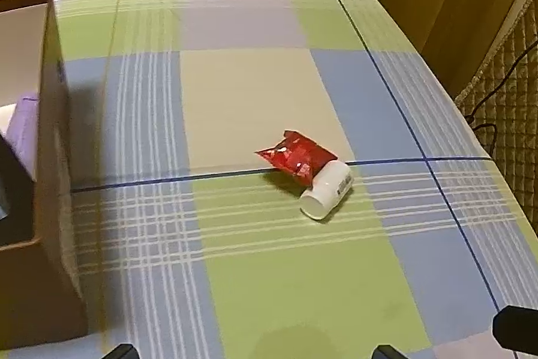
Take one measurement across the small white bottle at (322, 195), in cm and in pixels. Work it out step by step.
Physical span ~ 5.2 cm
Opposite edges: (307, 216), (346, 164)
Apparent span = sqrt((346 - 307)**2 + (216 - 164)**2) = 65 px
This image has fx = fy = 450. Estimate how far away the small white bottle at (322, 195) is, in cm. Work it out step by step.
Depth = focal length * physical span / apparent span = 450 * 5.2 / 65 = 36.0 cm
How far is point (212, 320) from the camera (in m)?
0.29
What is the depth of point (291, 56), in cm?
45.5
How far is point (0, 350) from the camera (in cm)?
25.6
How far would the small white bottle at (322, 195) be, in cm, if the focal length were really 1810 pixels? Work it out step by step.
Depth = focal length * physical span / apparent span = 1810 * 5.2 / 65 = 144.8 cm
